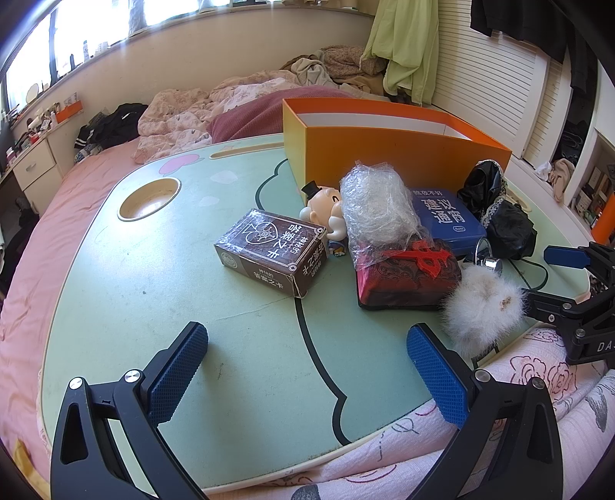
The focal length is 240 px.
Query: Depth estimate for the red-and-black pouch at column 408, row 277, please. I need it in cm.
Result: 11.5 centimeters
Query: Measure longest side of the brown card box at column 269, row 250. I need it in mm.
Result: 61 millimeters
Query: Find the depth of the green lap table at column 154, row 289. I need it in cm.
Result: 13.0 centimeters
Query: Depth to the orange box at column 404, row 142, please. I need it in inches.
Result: 6.1 inches
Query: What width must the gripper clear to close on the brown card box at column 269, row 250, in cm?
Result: 4.3 centimeters
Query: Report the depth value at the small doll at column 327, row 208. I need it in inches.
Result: 5.7 inches
